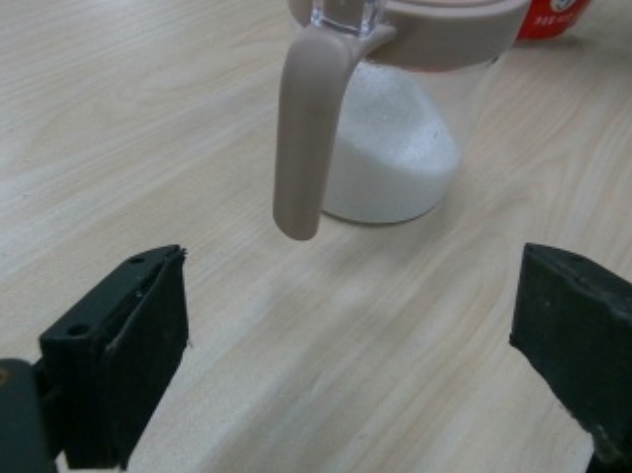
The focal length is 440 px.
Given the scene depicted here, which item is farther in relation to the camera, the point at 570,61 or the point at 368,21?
the point at 570,61

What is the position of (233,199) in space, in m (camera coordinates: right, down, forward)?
(-0.037, -0.017, 0.197)

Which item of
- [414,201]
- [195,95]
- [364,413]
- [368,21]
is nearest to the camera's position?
[368,21]

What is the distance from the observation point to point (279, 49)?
0.917 feet

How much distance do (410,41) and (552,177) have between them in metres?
0.14

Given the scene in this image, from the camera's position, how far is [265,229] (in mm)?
188

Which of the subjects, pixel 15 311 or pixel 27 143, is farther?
pixel 27 143

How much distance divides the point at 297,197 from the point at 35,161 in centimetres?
14.0

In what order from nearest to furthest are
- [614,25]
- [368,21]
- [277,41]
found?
[368,21] < [277,41] < [614,25]

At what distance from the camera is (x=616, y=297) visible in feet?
0.22

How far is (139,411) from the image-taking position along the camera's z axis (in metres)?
0.07

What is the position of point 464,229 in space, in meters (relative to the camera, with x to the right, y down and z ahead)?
(0.067, -0.003, 0.197)

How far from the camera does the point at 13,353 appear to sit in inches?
5.75

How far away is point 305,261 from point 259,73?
0.14m

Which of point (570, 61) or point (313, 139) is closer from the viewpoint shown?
point (313, 139)

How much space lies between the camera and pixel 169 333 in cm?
8.7

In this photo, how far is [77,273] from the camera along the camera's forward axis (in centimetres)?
16.7

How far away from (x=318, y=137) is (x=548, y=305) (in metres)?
0.07

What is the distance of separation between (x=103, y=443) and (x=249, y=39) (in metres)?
0.27

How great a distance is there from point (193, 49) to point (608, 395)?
0.908 feet

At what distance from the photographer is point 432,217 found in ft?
0.66

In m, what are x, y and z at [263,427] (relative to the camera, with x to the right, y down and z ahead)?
(-0.017, 0.061, 0.138)

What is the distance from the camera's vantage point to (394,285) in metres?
0.18
